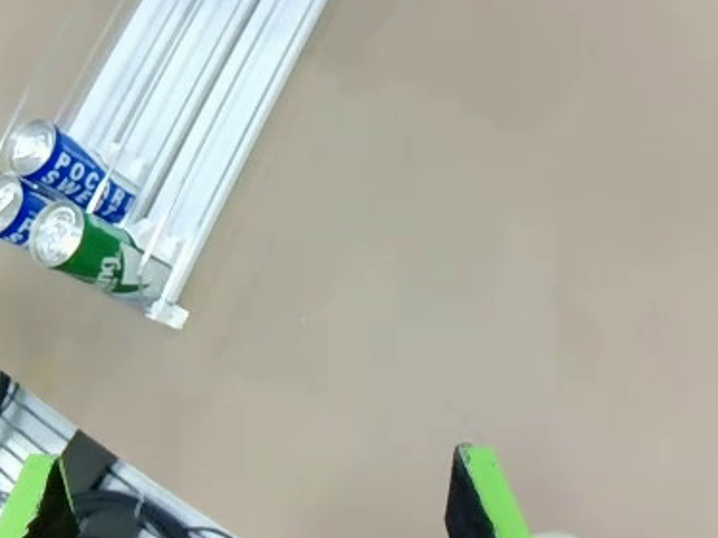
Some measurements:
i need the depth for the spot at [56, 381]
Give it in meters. ~0.617 m.
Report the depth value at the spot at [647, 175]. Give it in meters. ~0.519 m.
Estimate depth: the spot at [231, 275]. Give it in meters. ~0.593 m.
